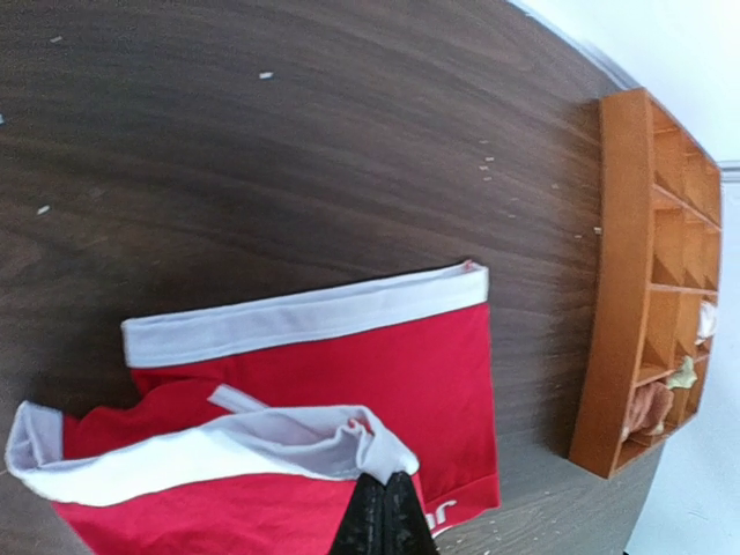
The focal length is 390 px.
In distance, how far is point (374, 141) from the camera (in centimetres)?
19.6

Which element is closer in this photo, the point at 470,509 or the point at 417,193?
the point at 417,193

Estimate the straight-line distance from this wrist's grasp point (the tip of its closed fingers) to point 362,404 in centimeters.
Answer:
11.0

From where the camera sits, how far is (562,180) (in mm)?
269

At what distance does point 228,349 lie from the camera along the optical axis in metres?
0.171

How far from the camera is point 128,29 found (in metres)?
0.131

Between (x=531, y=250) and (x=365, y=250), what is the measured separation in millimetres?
127

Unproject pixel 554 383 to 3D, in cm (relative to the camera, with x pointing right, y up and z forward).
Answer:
(14.0, -7.6, 28.7)

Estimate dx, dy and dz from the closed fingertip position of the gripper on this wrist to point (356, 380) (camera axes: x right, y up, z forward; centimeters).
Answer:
(-1.4, 0.4, 10.8)

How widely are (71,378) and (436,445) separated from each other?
8.20 inches

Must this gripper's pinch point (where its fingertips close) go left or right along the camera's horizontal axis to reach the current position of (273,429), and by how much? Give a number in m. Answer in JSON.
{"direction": "left", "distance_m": 0.040}

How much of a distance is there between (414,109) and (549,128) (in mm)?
123

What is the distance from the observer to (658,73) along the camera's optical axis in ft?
0.971

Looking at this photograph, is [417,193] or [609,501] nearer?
[417,193]

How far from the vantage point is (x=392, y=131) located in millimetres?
201

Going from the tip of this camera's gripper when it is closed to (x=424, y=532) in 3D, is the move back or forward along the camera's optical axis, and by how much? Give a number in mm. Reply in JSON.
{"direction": "back", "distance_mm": 28}

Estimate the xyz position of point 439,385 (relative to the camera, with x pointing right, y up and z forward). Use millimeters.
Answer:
(35, -58, 227)

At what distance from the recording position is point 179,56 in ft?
0.477

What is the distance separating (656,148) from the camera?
0.317 m

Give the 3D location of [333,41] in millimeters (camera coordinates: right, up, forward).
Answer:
(-25, 133, 179)

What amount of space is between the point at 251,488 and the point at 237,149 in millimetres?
150

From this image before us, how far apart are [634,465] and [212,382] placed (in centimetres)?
51.6

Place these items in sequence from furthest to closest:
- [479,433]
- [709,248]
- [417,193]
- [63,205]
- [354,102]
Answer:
[709,248], [479,433], [417,193], [354,102], [63,205]

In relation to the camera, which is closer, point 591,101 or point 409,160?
point 409,160

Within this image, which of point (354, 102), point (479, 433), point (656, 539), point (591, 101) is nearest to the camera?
point (354, 102)

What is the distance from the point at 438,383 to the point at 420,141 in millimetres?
141

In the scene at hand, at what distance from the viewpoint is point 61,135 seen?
125 millimetres
